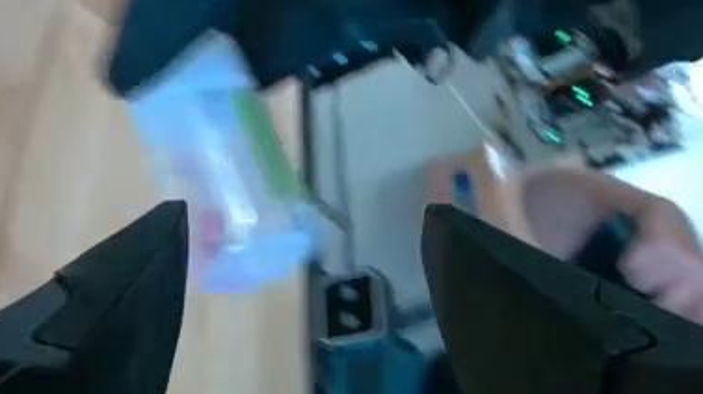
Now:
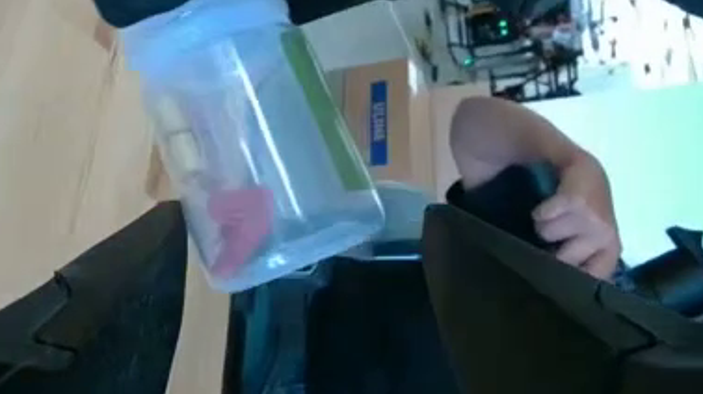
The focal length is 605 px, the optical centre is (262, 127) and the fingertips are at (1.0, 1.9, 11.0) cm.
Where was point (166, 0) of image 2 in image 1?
[150, 69]
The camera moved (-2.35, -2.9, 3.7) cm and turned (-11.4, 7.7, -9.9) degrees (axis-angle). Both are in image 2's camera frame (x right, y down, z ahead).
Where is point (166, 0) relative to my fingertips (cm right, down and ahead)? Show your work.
In image 1: (150, 69)
Lens distortion: small
Without the rotation = (150, 69) rotated by (11.4, -7.7, 9.9) degrees = (80, -88)
Disparity in y = -88 − 0 = -88 px
Pixels from centre = -88 − 127 = -215 px
Depth = (focal length × move down − pixels from centre × move ahead) ÷ disparity = (605 × (-2.9) − (-215) × 3.7) ÷ (-88) = (-1754.5 − (-795.5)) ÷ (-88) = -959 ÷ (-88) = 10.9 cm
Right of the camera = (x − centre x) × depth ÷ focal length = (166 − 262) × 10.9 ÷ 605 = -1.7 cm
Down from the camera = (y − centre y) × depth ÷ focal length = (0 − 127) × 10.9 ÷ 605 = -2.3 cm
From the fingertips = (right, down, depth) − fingertips = (-1.7, -2.3, 10.9) − (1.0, 1.9, 11.0) = (-2.7, -4.2, -0.1) cm
Between the fingers? no
